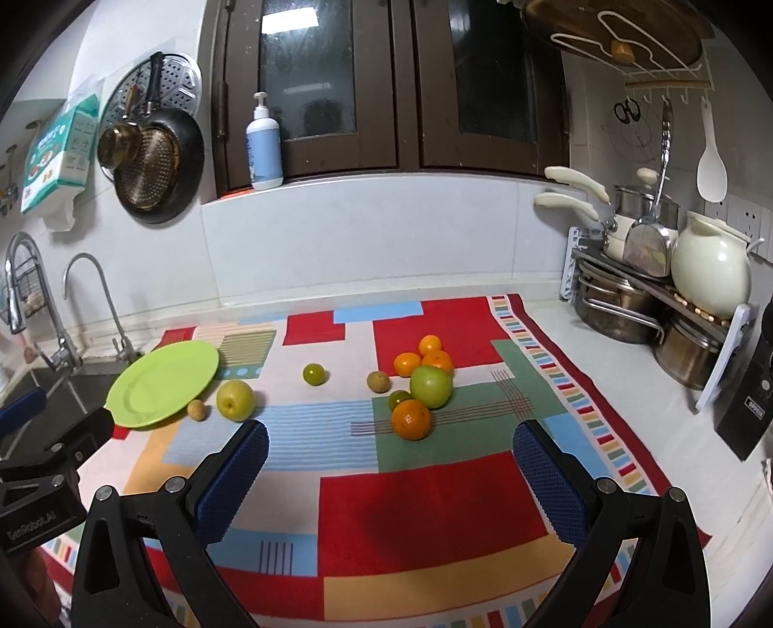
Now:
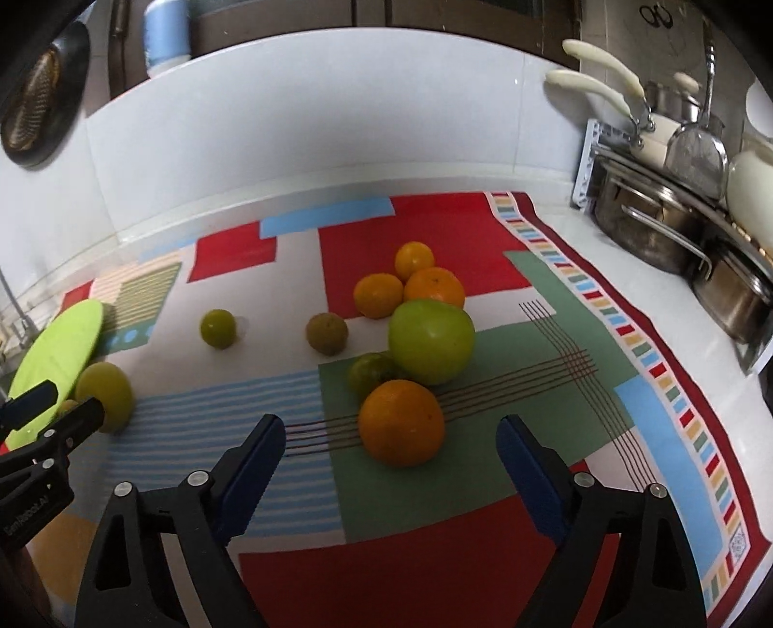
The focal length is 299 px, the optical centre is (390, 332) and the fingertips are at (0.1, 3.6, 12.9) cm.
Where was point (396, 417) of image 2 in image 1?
[407, 414]
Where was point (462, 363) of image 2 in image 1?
[445, 399]
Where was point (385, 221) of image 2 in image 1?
[416, 319]
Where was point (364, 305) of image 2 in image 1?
[399, 369]
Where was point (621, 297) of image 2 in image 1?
[572, 365]
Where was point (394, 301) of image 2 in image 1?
[414, 367]
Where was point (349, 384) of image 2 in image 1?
[388, 405]
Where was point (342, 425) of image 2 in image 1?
[383, 424]
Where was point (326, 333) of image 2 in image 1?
[377, 382]
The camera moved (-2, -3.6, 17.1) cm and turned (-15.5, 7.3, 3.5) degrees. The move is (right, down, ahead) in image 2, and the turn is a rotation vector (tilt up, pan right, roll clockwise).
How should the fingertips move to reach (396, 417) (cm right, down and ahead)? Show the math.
Same point in image 1: (407, 414)
Lens distortion: small
Without the rotation = (407, 414) rotated by (15.5, -7.3, -3.5) degrees = (371, 331)
Parallax in y = 331 - 417 = -86 px
Pixels from centre = 331 - 332 = -1 px
Depth = (focal length * move down - pixels from centre * move ahead) / parallax = (299 * (-3.6) - (-1) * 17.1) / (-86) = (-1076.4 - (-17.1)) / (-86) = -1059.3 / (-86) = 12.3 cm
Right of the camera = (x - centre x) * depth / focal length = (396 - 390) * 12.3 / 299 = 0.2 cm
Down from the camera = (y - centre y) * depth / focal length = (417 - 332) * 12.3 / 299 = 3.5 cm
Offset = (right, down, depth) - fingertips = (0.2, 3.5, 12.3) - (0.1, 3.6, 12.9) = (0.1, -0.1, -0.6) cm
Between the fingers? yes
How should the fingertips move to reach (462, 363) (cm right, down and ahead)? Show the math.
Same point in image 1: (445, 399)
Lens distortion: small
Without the rotation = (445, 399) rotated by (15.5, -7.3, -3.5) degrees = (407, 314)
Parallax in x = 407 - 462 = -55 px
Pixels from centre = 407 - 390 = 17 px
Depth = (focal length * move right - pixels from centre * move ahead) / parallax = (299 * (-2) - 17 * 17.1) / (-55) = (-598 - 290.7) / (-55) = -888.7 / (-55) = 16.2 cm
Right of the camera = (x - centre x) * depth / focal length = (462 - 390) * 16.2 / 299 = 3.9 cm
Down from the camera = (y - centre y) * depth / focal length = (363 - 332) * 16.2 / 299 = 1.7 cm
Offset = (right, down, depth) - fingertips = (3.9, 1.7, 16.2) - (0.1, 3.6, 12.9) = (3.8, -1.9, 3.3) cm
Between the fingers? no
